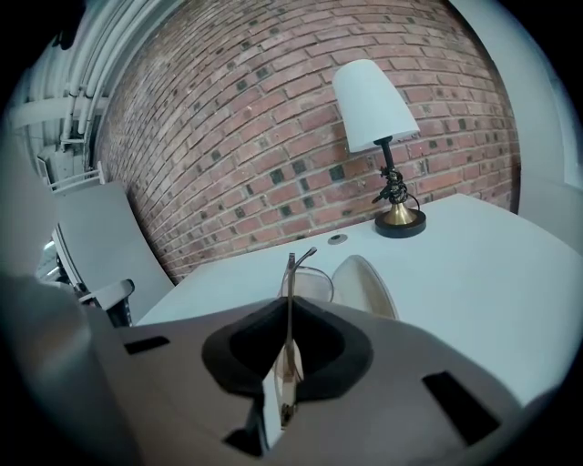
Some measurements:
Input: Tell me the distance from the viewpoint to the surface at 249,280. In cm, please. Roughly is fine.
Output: 36
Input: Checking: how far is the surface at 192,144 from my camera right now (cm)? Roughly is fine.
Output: 42
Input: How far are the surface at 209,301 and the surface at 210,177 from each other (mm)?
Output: 434
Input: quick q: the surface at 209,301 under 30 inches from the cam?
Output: Yes
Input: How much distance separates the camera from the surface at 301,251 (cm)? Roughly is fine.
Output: 40
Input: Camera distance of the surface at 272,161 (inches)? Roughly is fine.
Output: 16
